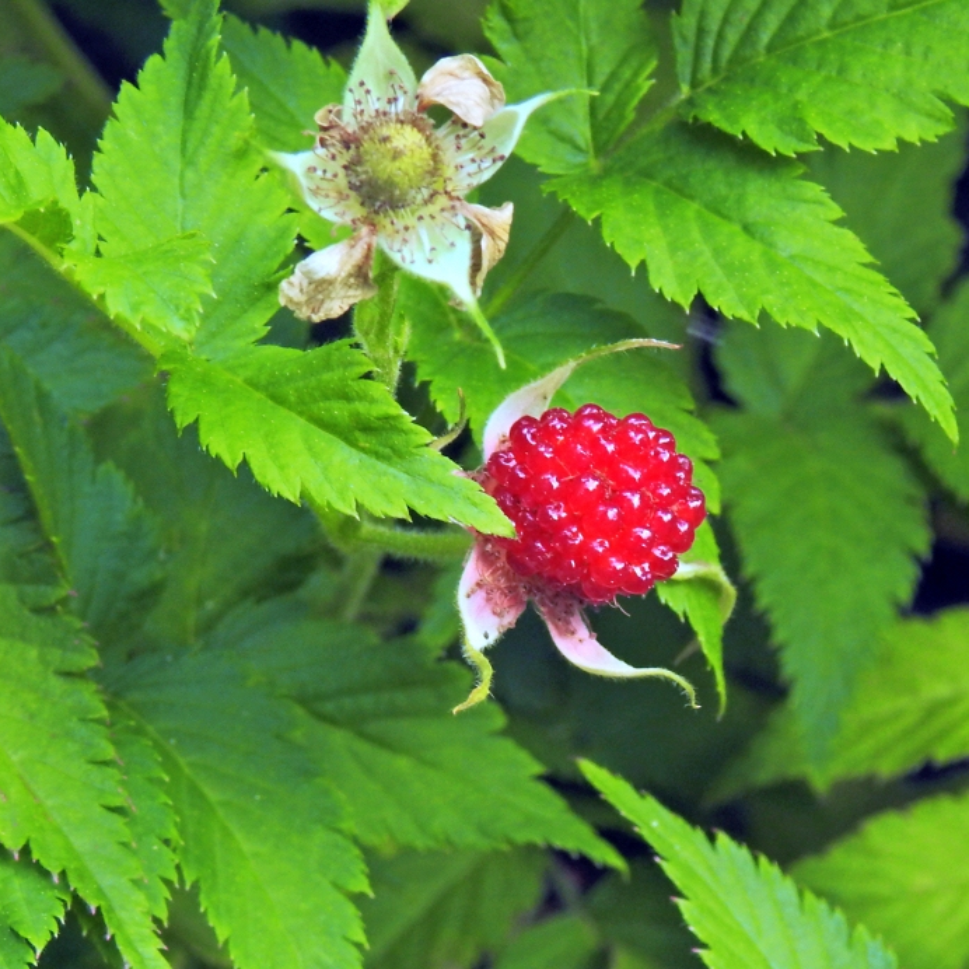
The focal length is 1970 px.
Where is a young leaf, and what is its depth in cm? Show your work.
Location: (829, 532)
Edges: (807, 339), (825, 761)
Size in the image = √((825 − 807)² + (761 − 339)²) = 422 px
True size ≈ 4.3 cm
Depth = focal length × true size ÷ size in the image = 1970 × 4.3 ÷ 422 = 20.1 cm
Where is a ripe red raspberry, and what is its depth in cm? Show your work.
Location: (595, 502)
Edges: (489, 462), (689, 539)
Size in the image = √((689 − 489)² + (539 − 462)²) = 214 px
True size ≈ 1.6 cm
Depth = focal length × true size ÷ size in the image = 1970 × 1.6 ÷ 214 = 14.7 cm
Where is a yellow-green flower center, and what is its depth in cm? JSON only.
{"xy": [394, 165], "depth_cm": 14.2}
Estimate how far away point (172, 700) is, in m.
0.163
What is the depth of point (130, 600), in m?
0.167
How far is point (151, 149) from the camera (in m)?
0.148
